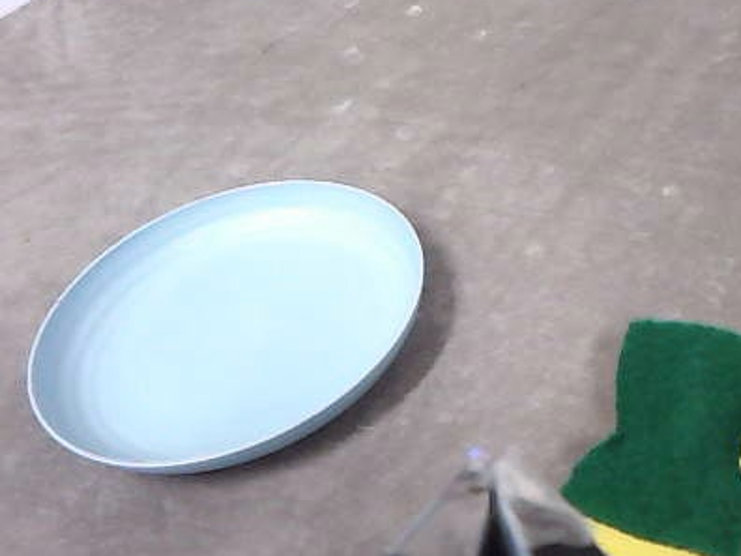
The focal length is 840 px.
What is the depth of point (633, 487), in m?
0.307
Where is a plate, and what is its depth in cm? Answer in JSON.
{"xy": [247, 311], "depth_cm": 45.3}
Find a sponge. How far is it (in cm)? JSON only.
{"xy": [659, 489], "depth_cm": 30.4}
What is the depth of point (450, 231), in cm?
48.3
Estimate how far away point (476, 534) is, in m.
0.103
